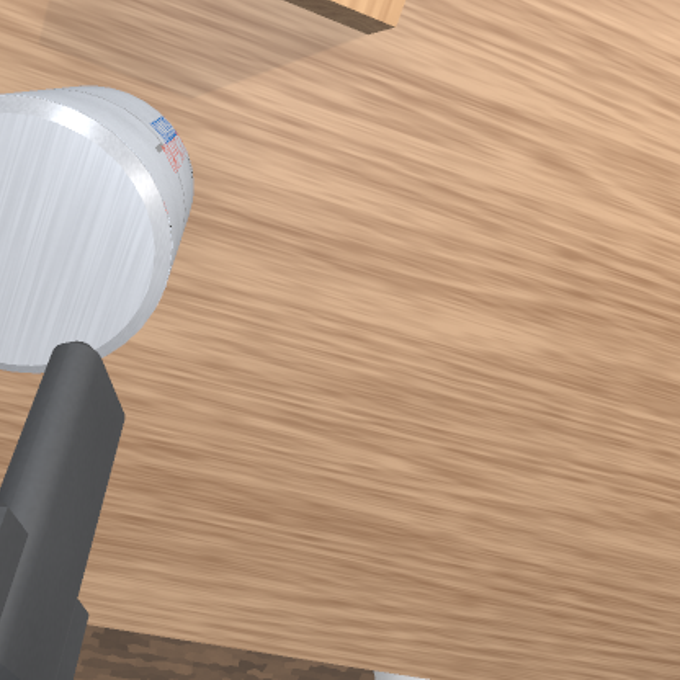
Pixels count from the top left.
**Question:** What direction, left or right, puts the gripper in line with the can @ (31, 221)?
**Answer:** Left.

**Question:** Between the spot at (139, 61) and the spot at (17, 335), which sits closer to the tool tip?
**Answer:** The spot at (17, 335).

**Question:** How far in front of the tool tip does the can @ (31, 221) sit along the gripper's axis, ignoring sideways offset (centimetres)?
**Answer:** 6.4 cm.

